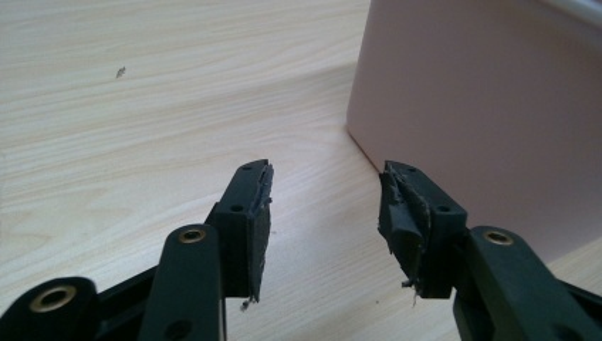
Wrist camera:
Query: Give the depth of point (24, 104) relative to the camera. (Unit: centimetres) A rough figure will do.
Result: 23cm.
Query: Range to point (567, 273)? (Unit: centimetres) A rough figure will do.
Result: 18cm.
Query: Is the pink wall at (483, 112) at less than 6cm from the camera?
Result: No.
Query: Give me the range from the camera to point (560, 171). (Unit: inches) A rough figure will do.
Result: 5in.
